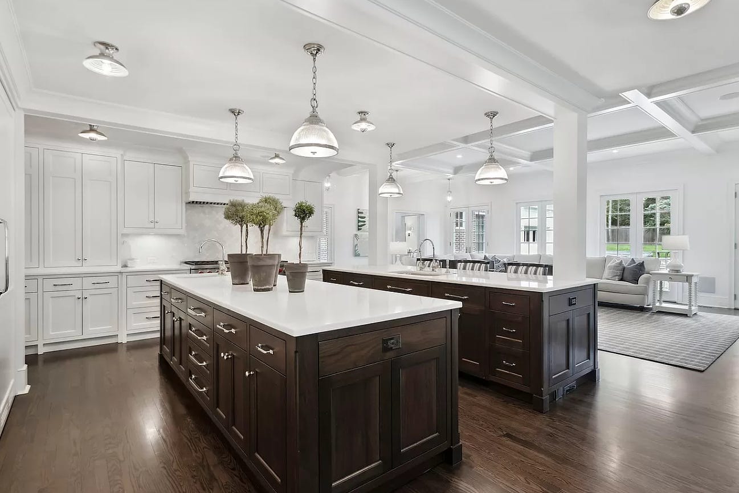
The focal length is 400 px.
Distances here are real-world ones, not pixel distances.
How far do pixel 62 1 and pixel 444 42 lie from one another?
223 cm

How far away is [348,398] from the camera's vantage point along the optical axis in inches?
69.7

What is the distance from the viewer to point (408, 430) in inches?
78.4

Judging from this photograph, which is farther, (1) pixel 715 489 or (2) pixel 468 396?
(2) pixel 468 396

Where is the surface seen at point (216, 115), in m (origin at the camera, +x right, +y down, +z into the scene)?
(-1.64, -1.40, 4.30)

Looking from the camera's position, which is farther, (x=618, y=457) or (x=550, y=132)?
(x=550, y=132)

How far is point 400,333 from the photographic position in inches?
76.9

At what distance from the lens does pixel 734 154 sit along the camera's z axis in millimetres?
6559

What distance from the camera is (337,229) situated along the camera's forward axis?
8.34 meters

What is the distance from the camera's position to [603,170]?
804 centimetres

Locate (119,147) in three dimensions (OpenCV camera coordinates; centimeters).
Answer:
(-325, -129, 526)

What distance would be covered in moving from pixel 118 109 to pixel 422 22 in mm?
3255

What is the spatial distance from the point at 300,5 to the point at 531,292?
241 cm

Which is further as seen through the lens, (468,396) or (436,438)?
(468,396)

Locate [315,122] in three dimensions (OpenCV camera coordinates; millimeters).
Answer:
(-368, -845, 2728)

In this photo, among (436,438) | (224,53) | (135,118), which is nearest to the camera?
(436,438)

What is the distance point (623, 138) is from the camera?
20.2ft

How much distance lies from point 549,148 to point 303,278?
6.01 meters

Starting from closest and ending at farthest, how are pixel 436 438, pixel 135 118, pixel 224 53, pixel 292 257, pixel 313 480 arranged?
pixel 313 480 → pixel 436 438 → pixel 224 53 → pixel 135 118 → pixel 292 257

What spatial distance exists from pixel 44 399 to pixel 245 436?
91.1 inches

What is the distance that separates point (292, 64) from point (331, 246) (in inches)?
212

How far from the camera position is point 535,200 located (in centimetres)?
897

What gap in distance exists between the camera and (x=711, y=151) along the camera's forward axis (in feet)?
21.3
